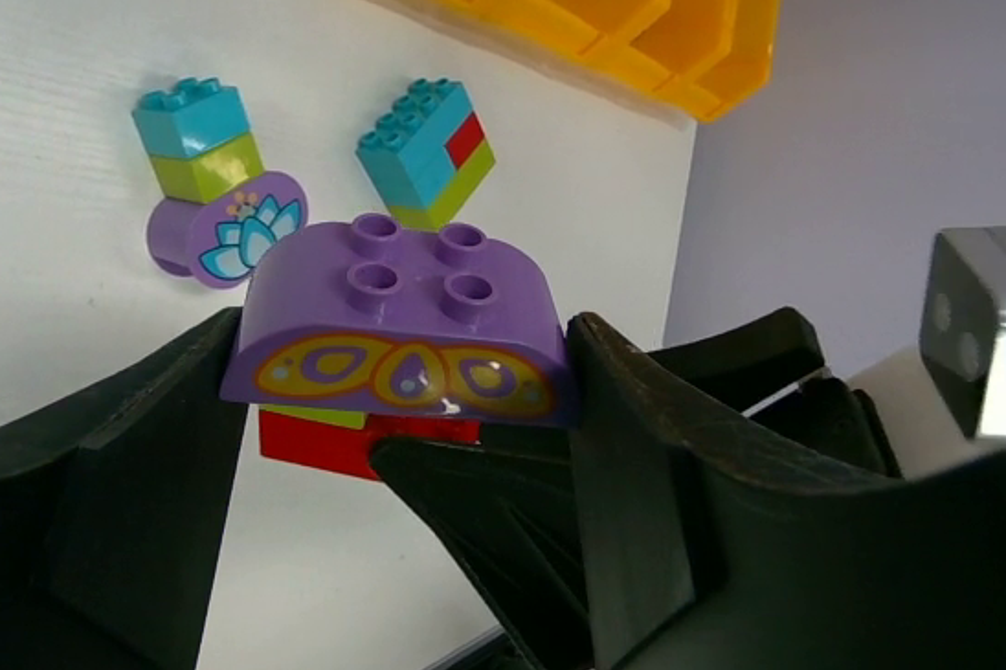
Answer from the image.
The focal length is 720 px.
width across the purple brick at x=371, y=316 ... 3 centimetres
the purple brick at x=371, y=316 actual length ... 5 centimetres
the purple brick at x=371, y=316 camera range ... 11 centimetres
